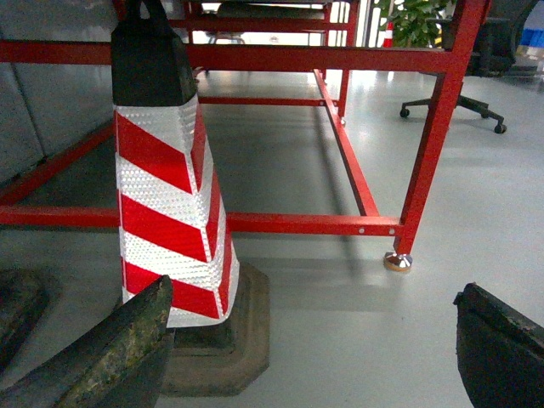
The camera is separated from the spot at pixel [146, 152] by 51.3 centimeters.
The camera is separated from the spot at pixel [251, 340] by 71.5 centimeters.
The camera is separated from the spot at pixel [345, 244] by 105.3 centimeters.
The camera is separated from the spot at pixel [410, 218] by 87.3 centimeters.
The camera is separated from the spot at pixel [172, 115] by 49.3 centimeters.
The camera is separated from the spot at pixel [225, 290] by 67.0 centimeters.
